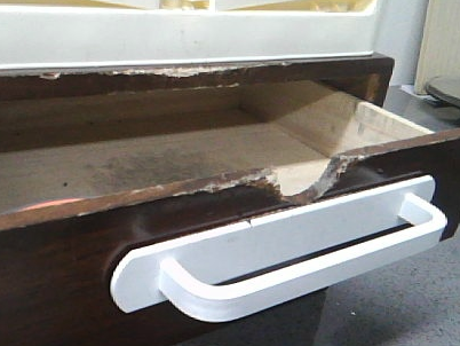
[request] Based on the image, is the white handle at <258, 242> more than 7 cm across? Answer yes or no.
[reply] no
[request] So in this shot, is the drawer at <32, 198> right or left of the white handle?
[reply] left
